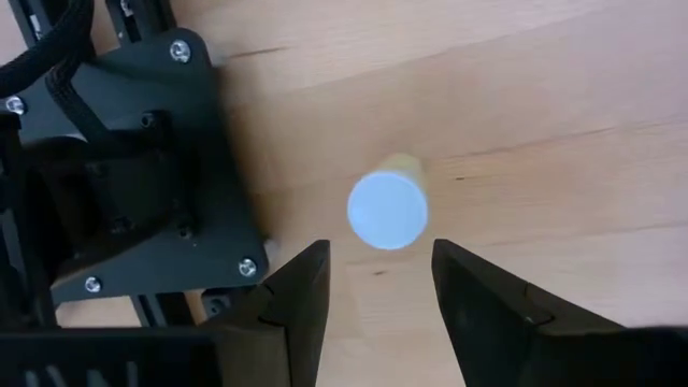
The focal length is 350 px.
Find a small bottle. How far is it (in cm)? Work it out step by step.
Pixel: (388, 206)
Endpoints: (347, 208), (426, 197)
Size in pixels = sqrt((426 - 347)^2 + (208 - 197)^2) = 80 px
True size: about 2.5 cm
Distance from the camera = focal length * true size / size in pixels = 350 * 2.5 / 80 = 10.9 cm
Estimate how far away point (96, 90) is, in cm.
16.6
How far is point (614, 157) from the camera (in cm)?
14.7
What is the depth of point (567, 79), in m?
0.143
